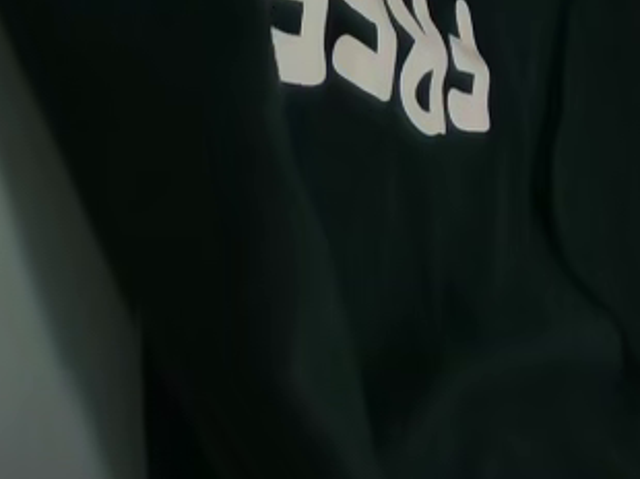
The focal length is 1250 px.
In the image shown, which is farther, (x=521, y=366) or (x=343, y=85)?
(x=521, y=366)

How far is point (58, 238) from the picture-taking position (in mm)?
232

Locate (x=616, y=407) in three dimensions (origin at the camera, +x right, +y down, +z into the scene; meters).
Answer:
(0.104, 0.059, 0.463)

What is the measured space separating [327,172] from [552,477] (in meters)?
0.141

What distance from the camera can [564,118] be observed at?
0.473 meters

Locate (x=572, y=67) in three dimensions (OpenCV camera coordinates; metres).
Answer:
(0.095, -0.066, 0.492)

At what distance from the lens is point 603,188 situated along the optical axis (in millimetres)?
493

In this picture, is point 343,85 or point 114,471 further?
point 343,85

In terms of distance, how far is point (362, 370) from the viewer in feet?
1.042

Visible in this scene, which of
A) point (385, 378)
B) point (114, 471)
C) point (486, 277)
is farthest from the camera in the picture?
point (486, 277)

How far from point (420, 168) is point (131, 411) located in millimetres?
152

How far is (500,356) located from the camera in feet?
1.264

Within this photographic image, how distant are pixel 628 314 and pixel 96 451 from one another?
306mm

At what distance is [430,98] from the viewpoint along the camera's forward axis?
38.2cm

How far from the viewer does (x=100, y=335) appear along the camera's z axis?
0.237 meters

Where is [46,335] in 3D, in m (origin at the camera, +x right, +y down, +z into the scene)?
(-0.049, 0.017, 0.224)

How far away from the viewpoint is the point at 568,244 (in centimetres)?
45.6

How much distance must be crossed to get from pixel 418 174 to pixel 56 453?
6.76 inches

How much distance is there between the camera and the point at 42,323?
0.223 meters

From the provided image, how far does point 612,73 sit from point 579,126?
48 mm

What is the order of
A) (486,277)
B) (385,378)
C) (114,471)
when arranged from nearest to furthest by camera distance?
(114,471) < (385,378) < (486,277)

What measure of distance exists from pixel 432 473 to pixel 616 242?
19.0cm

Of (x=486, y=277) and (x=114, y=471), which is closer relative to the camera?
(x=114, y=471)
